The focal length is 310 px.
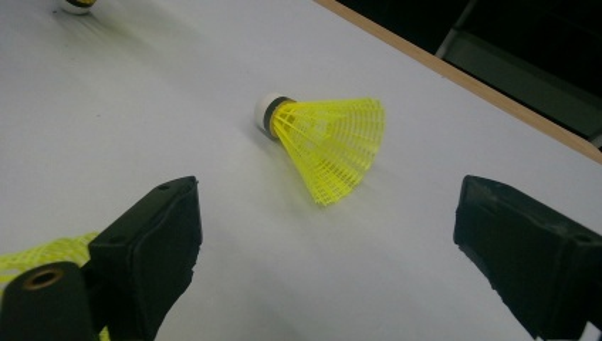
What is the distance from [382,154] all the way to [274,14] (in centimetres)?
21.2

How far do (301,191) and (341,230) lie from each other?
0.03 meters

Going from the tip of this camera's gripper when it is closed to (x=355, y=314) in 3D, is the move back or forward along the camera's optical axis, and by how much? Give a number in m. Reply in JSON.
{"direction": "forward", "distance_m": 0.031}

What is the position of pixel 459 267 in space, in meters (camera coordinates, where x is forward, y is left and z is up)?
(0.179, -0.093, -0.057)

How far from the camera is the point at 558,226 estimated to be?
65mm

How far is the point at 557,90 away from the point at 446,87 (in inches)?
55.41

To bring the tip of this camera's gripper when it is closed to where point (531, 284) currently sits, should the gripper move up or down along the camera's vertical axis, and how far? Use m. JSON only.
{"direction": "down", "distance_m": 0.019}

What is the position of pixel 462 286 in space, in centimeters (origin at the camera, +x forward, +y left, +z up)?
(17.1, -9.0, -6.5)

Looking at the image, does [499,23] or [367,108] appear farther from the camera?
[499,23]

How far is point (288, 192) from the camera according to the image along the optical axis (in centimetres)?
18.2

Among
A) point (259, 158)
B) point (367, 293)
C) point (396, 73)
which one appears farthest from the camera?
point (396, 73)

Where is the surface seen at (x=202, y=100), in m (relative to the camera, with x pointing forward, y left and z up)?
(0.216, 0.069, 0.049)

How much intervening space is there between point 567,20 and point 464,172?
1.48 meters

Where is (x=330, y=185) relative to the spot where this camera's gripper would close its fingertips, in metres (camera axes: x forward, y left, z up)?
(0.079, -0.010, -0.003)

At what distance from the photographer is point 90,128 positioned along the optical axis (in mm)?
175

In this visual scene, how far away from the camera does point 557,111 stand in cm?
136.3

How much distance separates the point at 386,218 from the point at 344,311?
0.220 feet

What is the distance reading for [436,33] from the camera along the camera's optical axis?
1.44 m

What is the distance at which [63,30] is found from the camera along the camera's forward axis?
228 millimetres

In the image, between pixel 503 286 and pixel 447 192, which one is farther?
pixel 447 192

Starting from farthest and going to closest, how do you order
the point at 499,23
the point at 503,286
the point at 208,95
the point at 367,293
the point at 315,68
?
the point at 499,23, the point at 315,68, the point at 208,95, the point at 367,293, the point at 503,286

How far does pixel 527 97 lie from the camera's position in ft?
4.58

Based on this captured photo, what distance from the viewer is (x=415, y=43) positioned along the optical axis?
4.946 ft

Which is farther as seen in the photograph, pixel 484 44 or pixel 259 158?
pixel 484 44

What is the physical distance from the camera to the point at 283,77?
26.0cm

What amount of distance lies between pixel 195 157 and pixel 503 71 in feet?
5.34

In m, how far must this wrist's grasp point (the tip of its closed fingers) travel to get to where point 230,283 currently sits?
0.07
